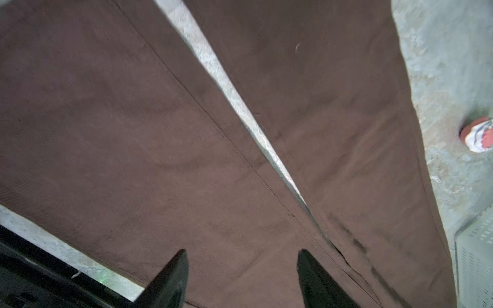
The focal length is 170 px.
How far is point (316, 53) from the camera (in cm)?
20.9
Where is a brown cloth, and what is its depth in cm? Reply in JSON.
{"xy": [136, 167], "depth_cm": 18.8}
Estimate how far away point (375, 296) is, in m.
0.382
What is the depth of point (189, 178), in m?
0.206
